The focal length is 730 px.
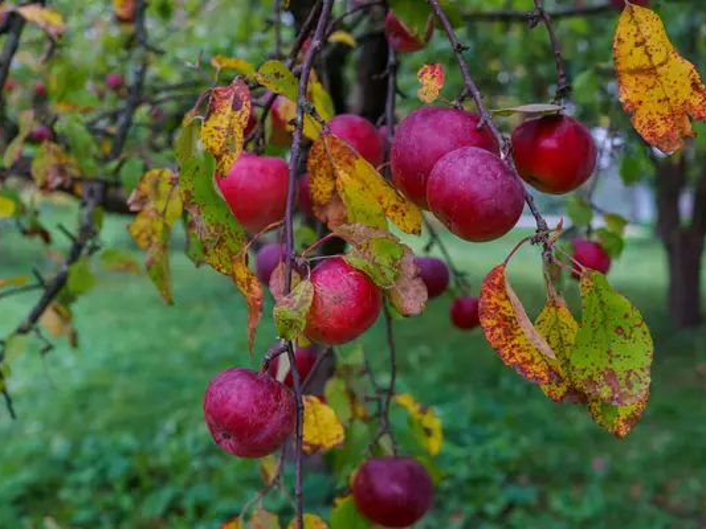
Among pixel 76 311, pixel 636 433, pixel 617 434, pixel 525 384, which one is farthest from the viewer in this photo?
pixel 76 311

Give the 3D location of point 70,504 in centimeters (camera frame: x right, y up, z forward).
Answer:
(-107, -91, 278)

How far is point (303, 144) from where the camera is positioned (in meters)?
1.02

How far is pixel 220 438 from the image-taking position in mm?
649

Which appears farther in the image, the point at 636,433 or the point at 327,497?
the point at 636,433

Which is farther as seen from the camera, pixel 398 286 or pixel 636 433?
pixel 636 433

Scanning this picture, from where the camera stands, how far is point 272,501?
2542mm

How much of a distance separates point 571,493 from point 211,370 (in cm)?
250

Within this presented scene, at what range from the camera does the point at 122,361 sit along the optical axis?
4.83 metres

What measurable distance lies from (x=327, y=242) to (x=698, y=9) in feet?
7.45

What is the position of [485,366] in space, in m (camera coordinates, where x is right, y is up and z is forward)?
(0.82, -0.64, 4.50)

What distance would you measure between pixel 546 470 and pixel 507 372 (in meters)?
1.29

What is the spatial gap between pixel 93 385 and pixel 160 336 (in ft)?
4.36

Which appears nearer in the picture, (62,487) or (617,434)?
(617,434)

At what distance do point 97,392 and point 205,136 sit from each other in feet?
12.9

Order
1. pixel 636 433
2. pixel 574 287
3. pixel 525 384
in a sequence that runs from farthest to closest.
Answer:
pixel 525 384, pixel 636 433, pixel 574 287

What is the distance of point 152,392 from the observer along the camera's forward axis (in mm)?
4180

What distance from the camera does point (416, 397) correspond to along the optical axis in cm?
374

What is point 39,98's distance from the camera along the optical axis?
240 centimetres

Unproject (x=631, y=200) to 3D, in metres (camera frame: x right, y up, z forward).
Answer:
(6.05, 1.40, 15.65)

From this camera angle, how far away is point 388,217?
0.66 m

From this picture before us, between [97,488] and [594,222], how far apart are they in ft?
7.72

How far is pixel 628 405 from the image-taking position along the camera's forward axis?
1.79 feet
